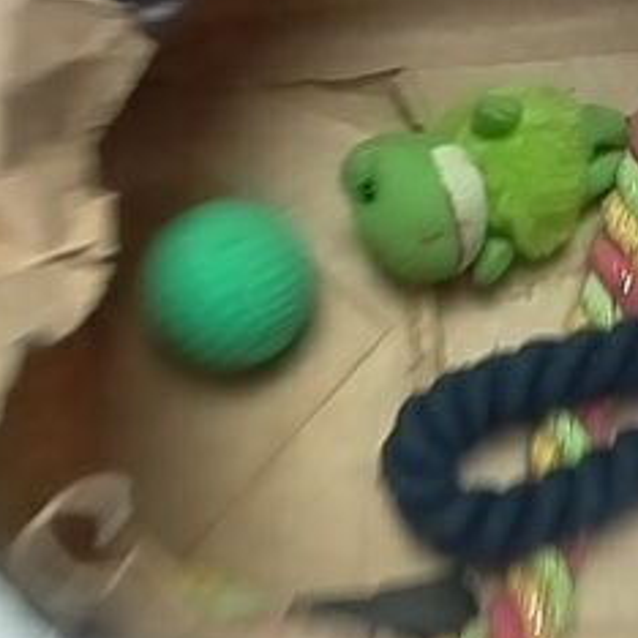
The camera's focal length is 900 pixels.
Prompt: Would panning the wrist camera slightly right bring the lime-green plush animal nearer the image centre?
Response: Yes.

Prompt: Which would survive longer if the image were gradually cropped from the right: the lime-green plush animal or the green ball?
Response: The green ball.

